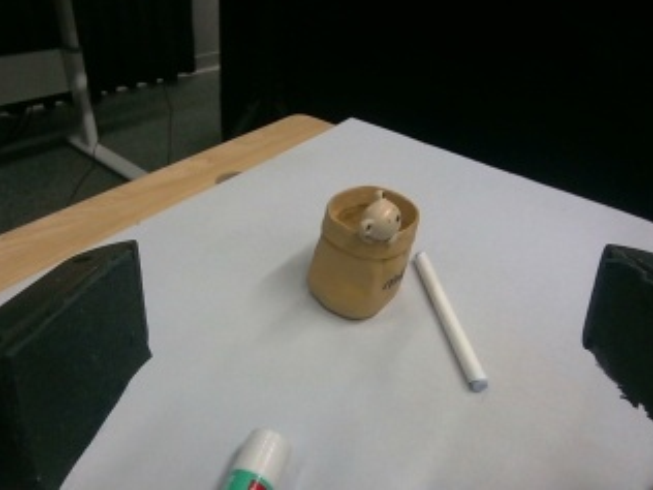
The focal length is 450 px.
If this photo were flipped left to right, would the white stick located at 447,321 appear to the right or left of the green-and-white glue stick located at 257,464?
Left
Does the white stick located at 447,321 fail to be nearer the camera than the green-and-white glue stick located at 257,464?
Yes
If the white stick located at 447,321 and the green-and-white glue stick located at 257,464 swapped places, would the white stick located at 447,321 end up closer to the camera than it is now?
Yes
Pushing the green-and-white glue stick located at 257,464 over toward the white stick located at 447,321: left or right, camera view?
Right
